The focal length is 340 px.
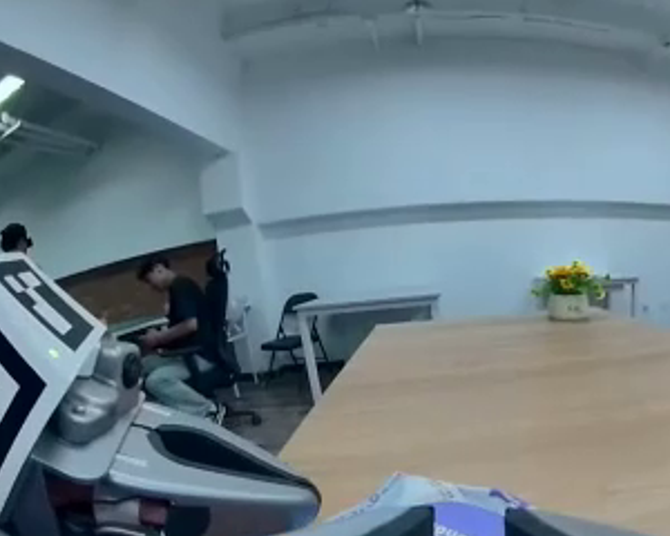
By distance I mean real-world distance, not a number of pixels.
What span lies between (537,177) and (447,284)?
124.7 cm

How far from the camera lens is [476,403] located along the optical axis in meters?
0.375

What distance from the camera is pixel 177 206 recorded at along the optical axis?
336.2cm

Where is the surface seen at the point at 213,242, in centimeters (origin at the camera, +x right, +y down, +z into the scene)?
(-111.0, -24.6, 328.4)

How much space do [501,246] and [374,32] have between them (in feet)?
7.044

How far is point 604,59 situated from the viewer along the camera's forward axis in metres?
2.361

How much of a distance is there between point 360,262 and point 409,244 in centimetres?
45.9

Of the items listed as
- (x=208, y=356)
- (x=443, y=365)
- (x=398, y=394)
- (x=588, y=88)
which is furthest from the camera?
(x=588, y=88)

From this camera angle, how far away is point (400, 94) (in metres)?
2.873

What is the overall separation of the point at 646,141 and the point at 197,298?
3920mm

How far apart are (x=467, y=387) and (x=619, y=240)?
311.5 centimetres

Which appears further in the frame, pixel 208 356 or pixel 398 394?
pixel 208 356

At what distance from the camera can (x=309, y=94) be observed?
3.092 meters

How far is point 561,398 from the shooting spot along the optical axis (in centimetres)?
32.7

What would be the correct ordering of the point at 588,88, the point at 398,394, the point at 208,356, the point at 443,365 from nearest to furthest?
1. the point at 398,394
2. the point at 443,365
3. the point at 208,356
4. the point at 588,88

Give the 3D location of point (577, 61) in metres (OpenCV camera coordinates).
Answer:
(2.003, -2.081, 2.440)

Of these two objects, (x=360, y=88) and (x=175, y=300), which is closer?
(x=175, y=300)

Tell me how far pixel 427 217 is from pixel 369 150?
2.499 feet

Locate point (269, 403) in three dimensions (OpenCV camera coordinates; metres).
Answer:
(-0.542, 0.992, 2.543)

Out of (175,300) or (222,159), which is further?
(222,159)

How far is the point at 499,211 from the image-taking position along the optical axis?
2.710 metres

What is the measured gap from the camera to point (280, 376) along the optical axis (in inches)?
125.63

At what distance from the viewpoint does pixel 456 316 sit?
2.816 meters
